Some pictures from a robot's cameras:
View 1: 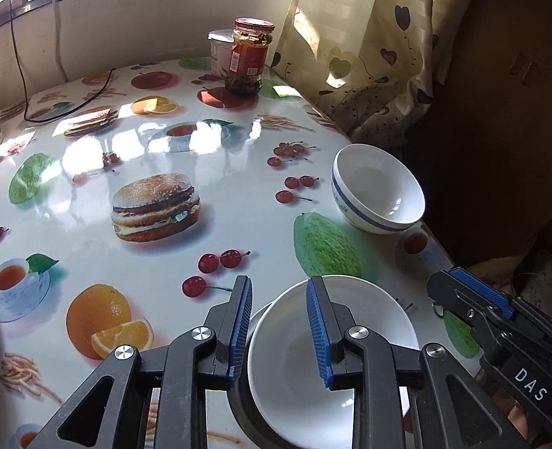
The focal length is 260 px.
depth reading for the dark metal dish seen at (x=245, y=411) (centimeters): 12.5
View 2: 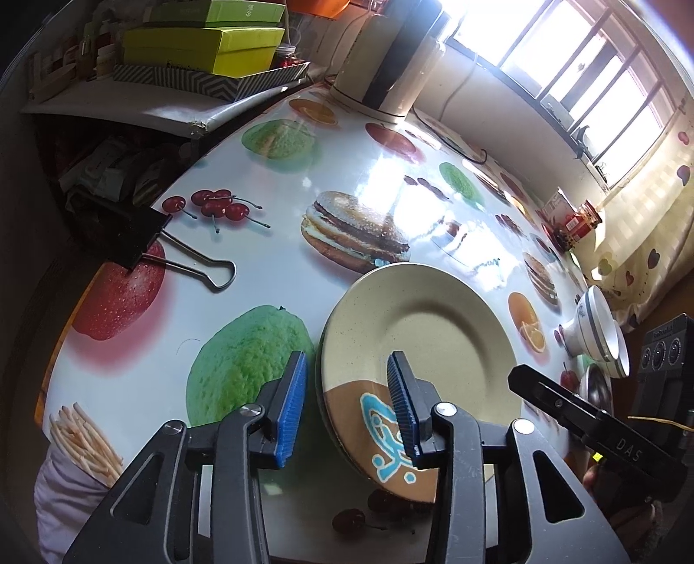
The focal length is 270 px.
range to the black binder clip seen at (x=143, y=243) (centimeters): 13.7
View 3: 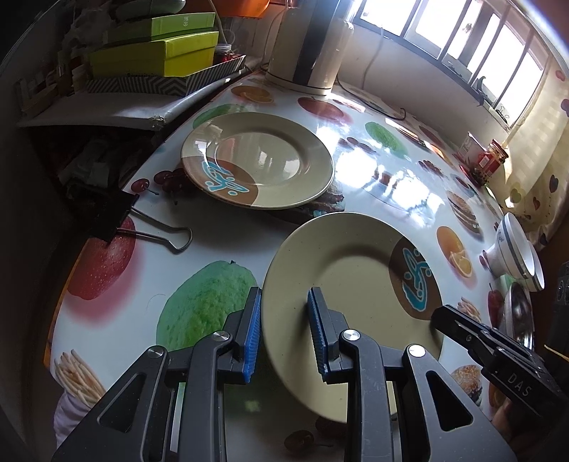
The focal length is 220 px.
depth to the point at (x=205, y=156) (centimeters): 18.2
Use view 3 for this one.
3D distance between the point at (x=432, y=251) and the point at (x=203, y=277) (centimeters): 23.2
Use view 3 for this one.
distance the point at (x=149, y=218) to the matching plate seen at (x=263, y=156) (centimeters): 12.1
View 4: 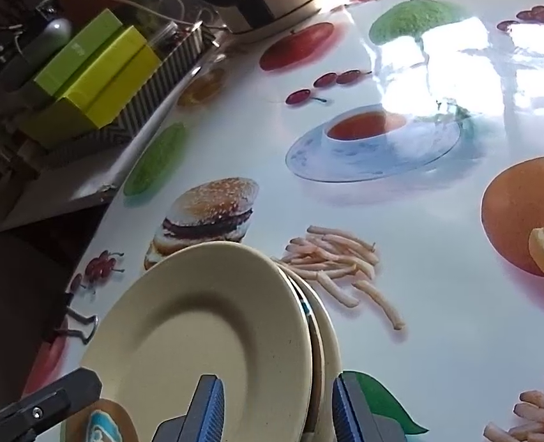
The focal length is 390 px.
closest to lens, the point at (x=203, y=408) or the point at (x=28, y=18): point at (x=203, y=408)
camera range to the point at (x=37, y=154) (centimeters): 66.8
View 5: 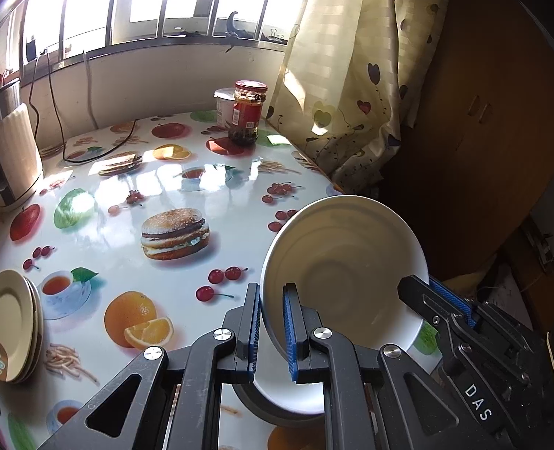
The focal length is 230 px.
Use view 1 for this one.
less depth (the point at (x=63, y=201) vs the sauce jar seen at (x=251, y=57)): point at (x=63, y=201)
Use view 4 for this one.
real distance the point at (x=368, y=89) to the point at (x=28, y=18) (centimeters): 51.6
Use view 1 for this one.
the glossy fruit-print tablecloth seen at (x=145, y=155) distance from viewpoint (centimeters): 27.4
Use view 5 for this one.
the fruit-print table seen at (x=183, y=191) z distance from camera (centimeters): 32.8
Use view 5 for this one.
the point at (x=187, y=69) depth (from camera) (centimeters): 46.8
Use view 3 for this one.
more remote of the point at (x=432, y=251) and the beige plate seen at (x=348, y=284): point at (x=432, y=251)
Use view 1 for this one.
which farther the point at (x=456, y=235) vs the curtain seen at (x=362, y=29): point at (x=456, y=235)
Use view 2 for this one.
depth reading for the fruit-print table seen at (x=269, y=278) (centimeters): 16.4
